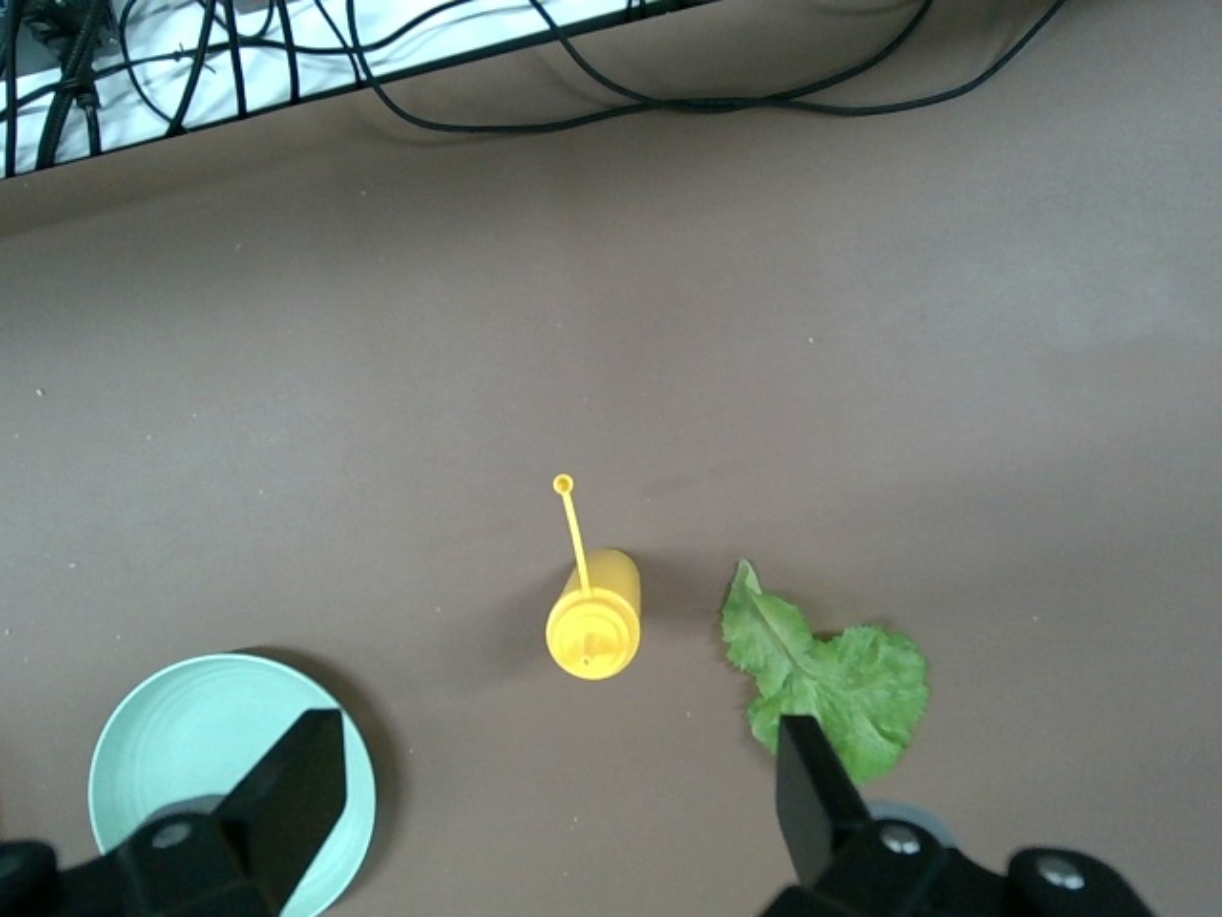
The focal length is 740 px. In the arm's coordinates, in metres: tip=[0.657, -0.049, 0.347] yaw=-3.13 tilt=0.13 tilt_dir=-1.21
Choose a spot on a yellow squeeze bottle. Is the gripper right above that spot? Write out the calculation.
Yellow squeeze bottle: pixel (596, 612)
Going straight down, the gripper lands at: (615, 569)
Offset right in the image ≈ -0.007 m
Offset up in the image ≈ -0.012 m
Image right, in the arm's axes = (cos(yaw), sin(yaw)) = (cos(-3.13), sin(-3.13)) = (-1.000, -0.012)
Image up, in the arm's axes = (-sin(yaw), cos(yaw)) = (0.012, -1.000)
Move = offset right * image right + offset up * image up = -0.007 * (-1.000, -0.012) + (-0.012) * (0.012, -1.000) = (0.007, 0.012) m
Goal = tip + move = (0.657, -0.049) + (0.007, 0.012) = (0.664, -0.037) m
Length of the move = sqrt(0.007^2 + 0.012^2) = 0.014 m
Lined up (within 0.02 m)? 0.014 < 0.02, so yes
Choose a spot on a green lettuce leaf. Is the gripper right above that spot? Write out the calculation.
Green lettuce leaf: pixel (860, 679)
Going straight down, the gripper lands at: (615, 569)
Offset right in the image ≈ 0.160 m
Offset up in the image ≈ -0.085 m
Image right, in the arm's axes = (cos(yaw), sin(yaw)) = (cos(-3.13), sin(-3.13)) = (-1.000, -0.012)
Image up, in the arm's axes = (-sin(yaw), cos(yaw)) = (0.012, -1.000)
Move = offset right * image right + offset up * image up = 0.160 * (-1.000, -0.012) + (-0.085) * (0.012, -1.000) = (-0.161, 0.083) m
Goal = tip + move = (0.657, -0.049) + (-0.161, 0.083) = (0.496, 0.034) m
Length of the move = sqrt((-0.161)^2 + 0.083^2) = 0.181 m
Lined up (within 0.02 m)? 0.181 >= 0.02, so no
